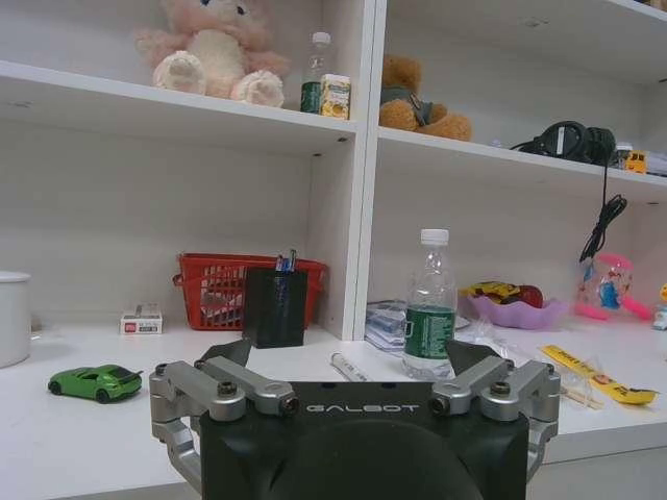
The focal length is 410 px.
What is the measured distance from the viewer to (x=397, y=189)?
3.059 feet

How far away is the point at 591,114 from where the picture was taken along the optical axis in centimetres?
112.2

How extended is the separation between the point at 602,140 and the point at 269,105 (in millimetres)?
703

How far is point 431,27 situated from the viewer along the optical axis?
0.937 m

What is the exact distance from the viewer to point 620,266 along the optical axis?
3.451 feet

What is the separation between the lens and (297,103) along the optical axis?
83.4cm

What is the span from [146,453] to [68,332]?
395mm

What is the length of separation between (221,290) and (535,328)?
25.19 inches

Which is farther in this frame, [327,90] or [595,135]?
[595,135]

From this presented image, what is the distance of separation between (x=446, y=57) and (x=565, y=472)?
0.896 metres

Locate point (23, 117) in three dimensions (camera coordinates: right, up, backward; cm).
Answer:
(-49.8, 22.5, -66.1)

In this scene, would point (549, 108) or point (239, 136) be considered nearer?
point (239, 136)

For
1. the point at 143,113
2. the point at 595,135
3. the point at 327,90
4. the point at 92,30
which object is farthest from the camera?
the point at 595,135

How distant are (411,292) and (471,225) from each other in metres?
0.588

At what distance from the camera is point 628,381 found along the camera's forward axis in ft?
1.753

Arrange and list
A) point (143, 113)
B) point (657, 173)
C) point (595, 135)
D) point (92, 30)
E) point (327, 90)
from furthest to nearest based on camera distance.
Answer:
1. point (657, 173)
2. point (595, 135)
3. point (92, 30)
4. point (327, 90)
5. point (143, 113)

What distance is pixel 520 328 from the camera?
0.853 meters

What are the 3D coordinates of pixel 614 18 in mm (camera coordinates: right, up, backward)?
(609, 503, -859)

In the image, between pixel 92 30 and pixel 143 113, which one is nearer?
pixel 143 113

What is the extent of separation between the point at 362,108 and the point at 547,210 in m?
0.700

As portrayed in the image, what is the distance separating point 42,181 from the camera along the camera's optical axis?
2.315 feet

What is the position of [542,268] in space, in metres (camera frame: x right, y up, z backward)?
(0.574, -0.038, -1.086)

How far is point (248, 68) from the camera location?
2.297ft
